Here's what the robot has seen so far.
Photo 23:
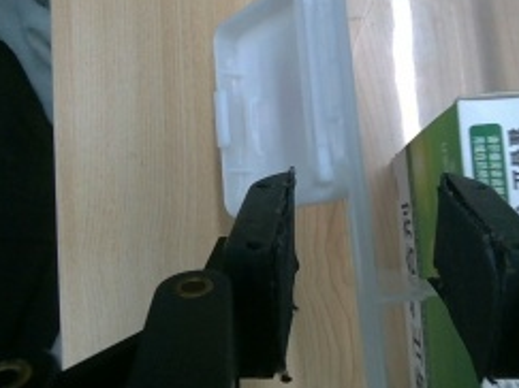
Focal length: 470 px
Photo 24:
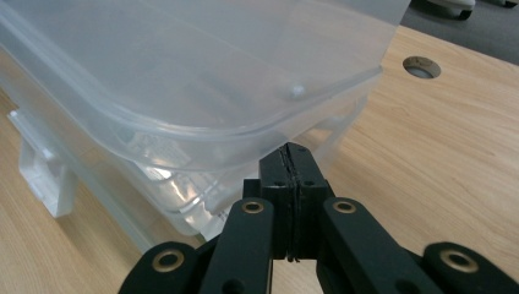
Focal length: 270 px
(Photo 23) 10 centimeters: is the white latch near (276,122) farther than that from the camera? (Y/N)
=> Y.
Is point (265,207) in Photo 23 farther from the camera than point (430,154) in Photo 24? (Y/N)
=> N.
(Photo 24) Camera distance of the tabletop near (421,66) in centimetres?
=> 36.8
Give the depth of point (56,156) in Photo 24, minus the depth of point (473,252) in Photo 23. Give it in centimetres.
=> 9.5
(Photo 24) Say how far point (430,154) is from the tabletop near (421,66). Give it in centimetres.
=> 15.5
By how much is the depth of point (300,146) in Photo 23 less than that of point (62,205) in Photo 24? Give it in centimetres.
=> 5.6
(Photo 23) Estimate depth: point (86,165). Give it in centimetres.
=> 22.6
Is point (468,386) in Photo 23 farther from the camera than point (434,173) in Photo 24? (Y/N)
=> N.
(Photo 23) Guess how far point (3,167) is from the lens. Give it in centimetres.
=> 28.9
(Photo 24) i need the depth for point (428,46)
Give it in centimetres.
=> 39.3
